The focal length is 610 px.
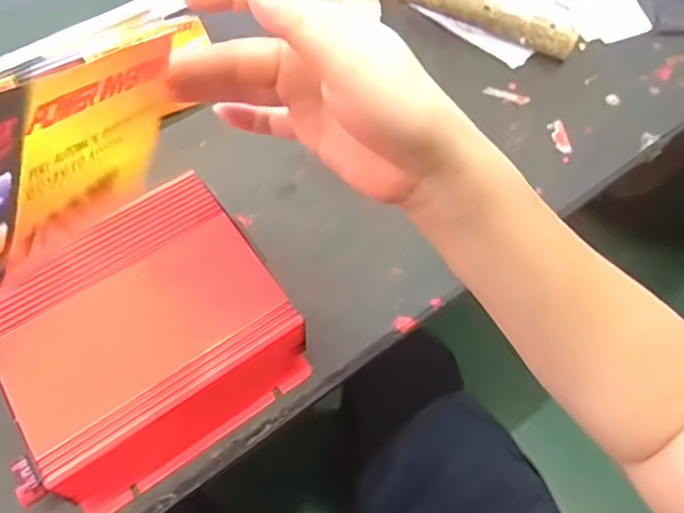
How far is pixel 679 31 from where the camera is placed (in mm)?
611

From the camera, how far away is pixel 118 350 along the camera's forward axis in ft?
1.256

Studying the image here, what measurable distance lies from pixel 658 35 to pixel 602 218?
0.856 m

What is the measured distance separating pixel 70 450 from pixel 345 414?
488 mm

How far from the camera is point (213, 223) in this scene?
41.2cm

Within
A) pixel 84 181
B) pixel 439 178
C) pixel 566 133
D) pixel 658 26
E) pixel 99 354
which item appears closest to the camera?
pixel 84 181

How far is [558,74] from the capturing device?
1.914ft

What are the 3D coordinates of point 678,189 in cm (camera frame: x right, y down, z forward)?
(70.0, -14.4, 131.3)

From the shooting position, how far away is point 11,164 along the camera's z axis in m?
0.168

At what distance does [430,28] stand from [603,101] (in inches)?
6.86

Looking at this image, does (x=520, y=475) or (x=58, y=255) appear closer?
(x=58, y=255)

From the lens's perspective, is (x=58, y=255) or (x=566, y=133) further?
(x=566, y=133)

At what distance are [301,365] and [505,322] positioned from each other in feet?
0.511

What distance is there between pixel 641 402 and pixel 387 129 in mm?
190

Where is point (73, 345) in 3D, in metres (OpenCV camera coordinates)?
(-0.170, 0.055, 0.376)

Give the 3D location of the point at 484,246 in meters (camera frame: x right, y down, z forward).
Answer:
(0.067, -0.006, 0.294)

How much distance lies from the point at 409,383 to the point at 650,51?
0.466 meters

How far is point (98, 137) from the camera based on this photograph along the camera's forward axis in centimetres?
21.7

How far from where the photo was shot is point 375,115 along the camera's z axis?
9.85 inches

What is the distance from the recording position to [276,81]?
11.45 inches

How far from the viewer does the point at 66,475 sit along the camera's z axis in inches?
13.26

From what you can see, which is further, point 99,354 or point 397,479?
point 397,479

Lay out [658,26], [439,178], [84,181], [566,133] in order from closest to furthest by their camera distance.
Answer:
[84,181] → [439,178] → [566,133] → [658,26]
